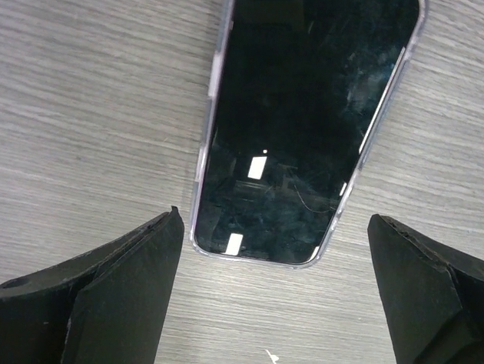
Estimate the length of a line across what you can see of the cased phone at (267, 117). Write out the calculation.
Actual span ~ 7.4 cm
Edge pixels: (208, 109), (374, 134)
Apparent span = sqrt((374 - 208)**2 + (134 - 109)**2) = 168 px
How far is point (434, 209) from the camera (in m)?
0.189
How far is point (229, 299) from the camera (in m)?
0.222
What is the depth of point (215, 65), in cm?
13.0
